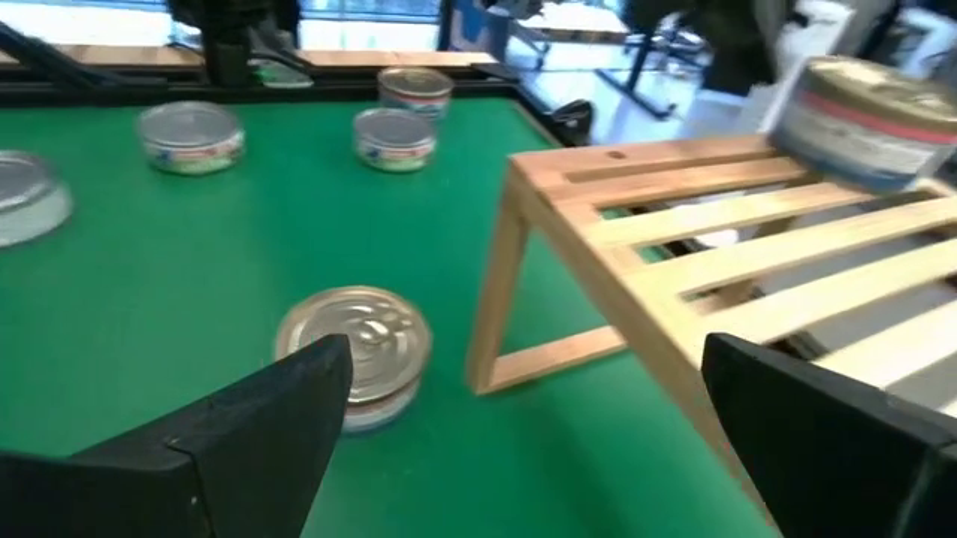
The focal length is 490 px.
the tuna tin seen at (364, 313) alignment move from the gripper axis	Left: 0.087 meters, down: 0.075 meters.
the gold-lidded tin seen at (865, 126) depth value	0.240 meters.
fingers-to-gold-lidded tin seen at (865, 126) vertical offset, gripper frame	Up: 0.039 meters.
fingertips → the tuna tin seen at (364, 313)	0.211 meters.
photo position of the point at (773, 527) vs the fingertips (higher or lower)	Lower.
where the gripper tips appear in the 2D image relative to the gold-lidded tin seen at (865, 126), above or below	Below.
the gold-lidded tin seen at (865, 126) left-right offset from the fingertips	Right: 0.179 meters.
